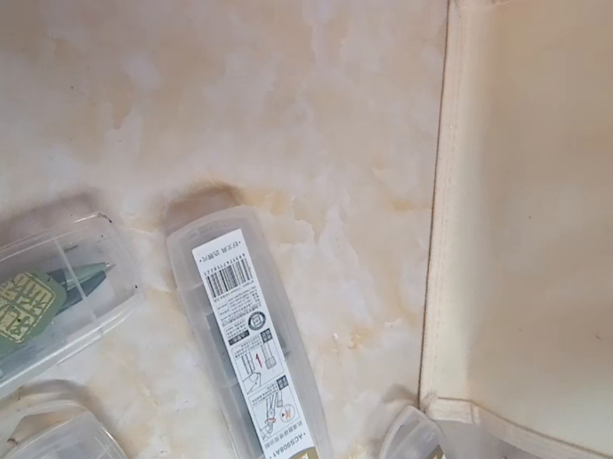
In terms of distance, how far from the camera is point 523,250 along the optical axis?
286mm

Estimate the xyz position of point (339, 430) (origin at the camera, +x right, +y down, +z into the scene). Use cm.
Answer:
(1.6, 9.8, 27.5)

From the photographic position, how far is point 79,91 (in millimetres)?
209

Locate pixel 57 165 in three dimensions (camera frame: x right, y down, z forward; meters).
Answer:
(-0.102, -0.025, 0.204)

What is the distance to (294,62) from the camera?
263 millimetres

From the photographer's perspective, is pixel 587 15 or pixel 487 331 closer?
pixel 587 15

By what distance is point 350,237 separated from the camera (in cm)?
28.0

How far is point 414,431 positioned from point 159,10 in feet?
0.805

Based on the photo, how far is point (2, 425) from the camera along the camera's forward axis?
18.9cm

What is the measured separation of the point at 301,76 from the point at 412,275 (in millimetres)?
121

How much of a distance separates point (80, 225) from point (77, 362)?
55 mm

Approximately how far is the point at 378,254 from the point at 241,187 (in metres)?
0.087

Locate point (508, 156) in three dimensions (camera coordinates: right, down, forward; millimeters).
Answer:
(110, -38, 298)

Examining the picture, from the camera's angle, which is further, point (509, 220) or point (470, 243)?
point (470, 243)

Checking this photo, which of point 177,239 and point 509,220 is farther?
point 509,220

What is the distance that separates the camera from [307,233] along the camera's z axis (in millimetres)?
266

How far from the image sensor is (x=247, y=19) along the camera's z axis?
0.820ft

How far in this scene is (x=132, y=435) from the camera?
0.219 metres

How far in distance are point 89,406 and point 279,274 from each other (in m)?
0.099

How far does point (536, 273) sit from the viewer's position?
0.278 meters

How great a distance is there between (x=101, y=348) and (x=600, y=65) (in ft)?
0.841

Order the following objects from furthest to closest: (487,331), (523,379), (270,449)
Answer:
(487,331), (523,379), (270,449)

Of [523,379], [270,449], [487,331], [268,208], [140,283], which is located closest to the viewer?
[140,283]
